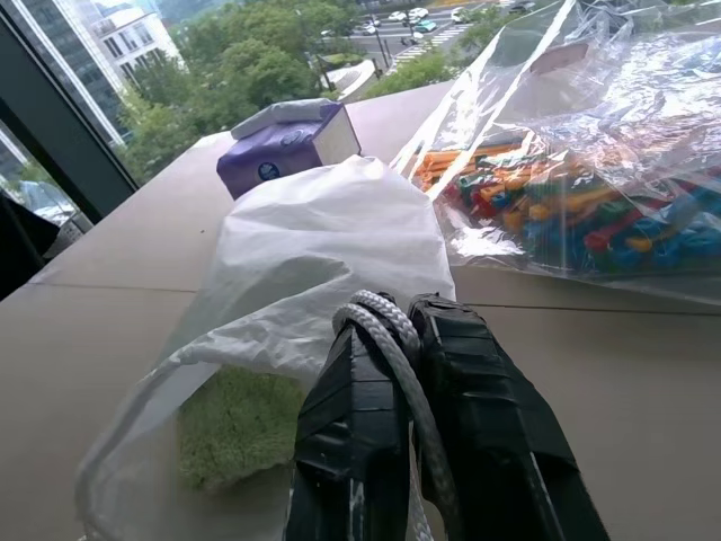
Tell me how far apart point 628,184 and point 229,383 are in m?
0.221

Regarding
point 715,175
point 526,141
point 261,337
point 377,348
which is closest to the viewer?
point 377,348

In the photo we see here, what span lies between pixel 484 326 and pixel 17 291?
710 mm

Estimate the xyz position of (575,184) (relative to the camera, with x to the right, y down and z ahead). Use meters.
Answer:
(0.113, -0.044, 0.226)

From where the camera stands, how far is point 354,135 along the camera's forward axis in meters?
0.454

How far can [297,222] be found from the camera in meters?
0.222

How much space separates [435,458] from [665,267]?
195 mm

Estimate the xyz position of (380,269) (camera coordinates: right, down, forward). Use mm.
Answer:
(10, 0, 165)

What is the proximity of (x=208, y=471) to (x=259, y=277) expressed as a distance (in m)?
0.107

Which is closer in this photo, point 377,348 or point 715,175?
point 377,348

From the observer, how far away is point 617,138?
230 millimetres

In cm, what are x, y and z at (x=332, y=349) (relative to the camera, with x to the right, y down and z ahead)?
(-0.4, 1.4, 7.8)

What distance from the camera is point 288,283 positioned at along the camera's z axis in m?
0.170

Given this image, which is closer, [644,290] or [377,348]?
[377,348]

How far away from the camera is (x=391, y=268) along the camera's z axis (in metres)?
0.169

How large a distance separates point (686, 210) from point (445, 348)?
0.188 metres

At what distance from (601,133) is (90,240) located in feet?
2.143

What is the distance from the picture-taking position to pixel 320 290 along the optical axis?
14.3 centimetres

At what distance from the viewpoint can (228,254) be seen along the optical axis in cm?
20.6

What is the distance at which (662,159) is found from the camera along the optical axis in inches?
8.25

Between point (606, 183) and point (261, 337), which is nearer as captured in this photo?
point (261, 337)

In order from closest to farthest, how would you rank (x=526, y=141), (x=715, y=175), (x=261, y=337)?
(x=261, y=337) < (x=715, y=175) < (x=526, y=141)

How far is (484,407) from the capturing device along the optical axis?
0.201 feet
